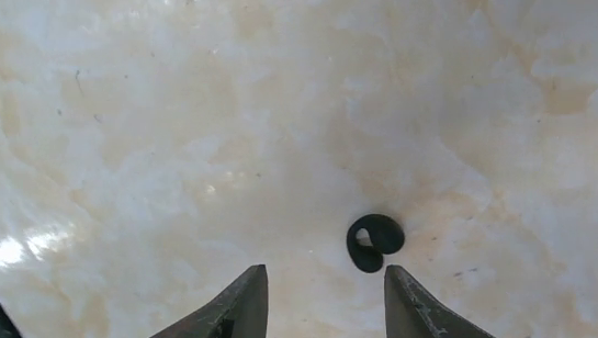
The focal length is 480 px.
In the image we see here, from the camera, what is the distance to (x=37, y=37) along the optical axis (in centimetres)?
19.7

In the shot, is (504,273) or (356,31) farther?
(504,273)

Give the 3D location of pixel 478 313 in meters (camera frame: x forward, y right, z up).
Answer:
(0.216, 0.086, -0.069)

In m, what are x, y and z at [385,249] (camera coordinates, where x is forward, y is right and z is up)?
(0.207, 0.039, -0.036)

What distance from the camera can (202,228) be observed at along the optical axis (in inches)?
8.54

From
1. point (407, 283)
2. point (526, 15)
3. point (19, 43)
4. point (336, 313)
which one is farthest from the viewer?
point (336, 313)

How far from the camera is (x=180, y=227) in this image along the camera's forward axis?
21.8cm

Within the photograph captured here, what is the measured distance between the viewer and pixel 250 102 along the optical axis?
0.642ft

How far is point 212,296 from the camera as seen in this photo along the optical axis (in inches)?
8.99

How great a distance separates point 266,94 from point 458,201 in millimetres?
92

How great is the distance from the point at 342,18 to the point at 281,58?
0.028 m

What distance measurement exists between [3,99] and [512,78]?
0.205 metres

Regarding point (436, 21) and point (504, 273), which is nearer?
point (436, 21)

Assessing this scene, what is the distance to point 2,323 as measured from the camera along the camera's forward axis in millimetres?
246

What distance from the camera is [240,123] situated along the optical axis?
0.199 m

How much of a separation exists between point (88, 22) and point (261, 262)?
0.394 ft

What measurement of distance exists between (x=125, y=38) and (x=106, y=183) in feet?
0.206

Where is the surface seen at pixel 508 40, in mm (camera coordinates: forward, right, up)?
(177, 79, 49)

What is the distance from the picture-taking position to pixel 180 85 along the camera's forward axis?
196mm

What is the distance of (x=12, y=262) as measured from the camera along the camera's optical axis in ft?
0.765

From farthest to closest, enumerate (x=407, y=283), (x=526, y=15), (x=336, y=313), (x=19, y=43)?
1. (x=336, y=313)
2. (x=19, y=43)
3. (x=526, y=15)
4. (x=407, y=283)
